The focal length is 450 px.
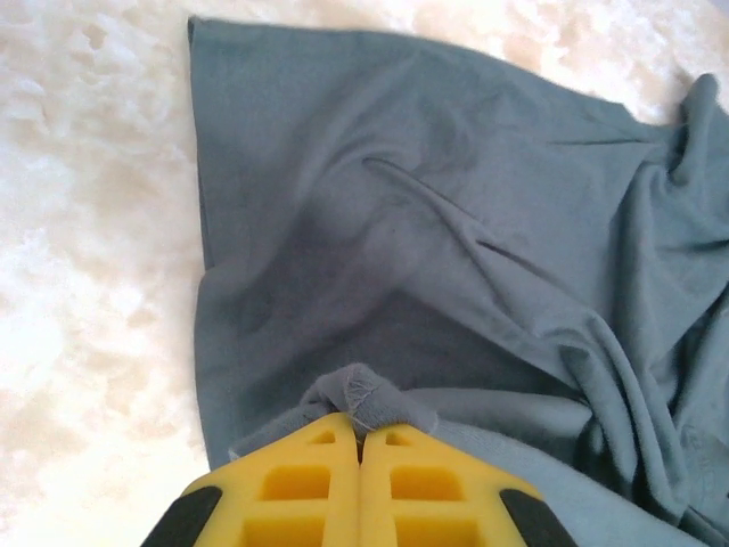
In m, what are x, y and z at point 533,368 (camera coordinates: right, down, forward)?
(0.114, 0.059, 0.287)

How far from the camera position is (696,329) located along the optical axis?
0.34 meters

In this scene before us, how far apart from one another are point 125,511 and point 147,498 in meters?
0.01

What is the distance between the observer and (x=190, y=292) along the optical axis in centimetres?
23.7

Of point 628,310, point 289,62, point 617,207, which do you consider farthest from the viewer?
point 617,207

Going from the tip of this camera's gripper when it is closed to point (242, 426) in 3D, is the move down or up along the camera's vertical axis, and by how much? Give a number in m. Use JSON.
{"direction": "down", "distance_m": 0.043}

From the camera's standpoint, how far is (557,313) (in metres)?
0.29

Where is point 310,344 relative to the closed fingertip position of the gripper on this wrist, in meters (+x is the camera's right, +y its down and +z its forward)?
(-0.027, 0.003, 0.155)

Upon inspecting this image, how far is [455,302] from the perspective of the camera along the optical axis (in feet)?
0.91

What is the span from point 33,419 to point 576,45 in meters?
0.45

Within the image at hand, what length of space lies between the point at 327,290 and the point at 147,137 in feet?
0.42

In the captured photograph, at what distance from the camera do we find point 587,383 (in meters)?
0.28

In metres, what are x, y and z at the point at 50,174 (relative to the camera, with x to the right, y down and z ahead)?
(-0.155, -0.052, 0.224)

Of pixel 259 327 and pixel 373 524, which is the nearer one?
pixel 373 524

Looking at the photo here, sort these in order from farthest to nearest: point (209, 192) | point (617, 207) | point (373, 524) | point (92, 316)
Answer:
1. point (617, 207)
2. point (209, 192)
3. point (92, 316)
4. point (373, 524)

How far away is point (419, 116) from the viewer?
297 mm

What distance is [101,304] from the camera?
0.728ft

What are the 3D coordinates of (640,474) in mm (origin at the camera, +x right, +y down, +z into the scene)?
(183, 127, 285)

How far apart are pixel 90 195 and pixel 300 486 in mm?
215

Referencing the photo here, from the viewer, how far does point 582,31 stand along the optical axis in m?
0.37

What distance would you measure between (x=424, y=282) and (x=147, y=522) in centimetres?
19.3

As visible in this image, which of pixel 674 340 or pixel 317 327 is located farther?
pixel 674 340

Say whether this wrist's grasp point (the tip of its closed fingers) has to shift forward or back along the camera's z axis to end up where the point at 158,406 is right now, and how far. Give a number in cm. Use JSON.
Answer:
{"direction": "forward", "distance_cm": 12.9}

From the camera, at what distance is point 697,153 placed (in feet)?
1.18

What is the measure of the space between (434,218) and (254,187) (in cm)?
11.2

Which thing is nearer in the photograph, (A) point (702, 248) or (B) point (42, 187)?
(B) point (42, 187)

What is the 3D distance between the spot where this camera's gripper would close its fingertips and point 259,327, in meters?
0.16
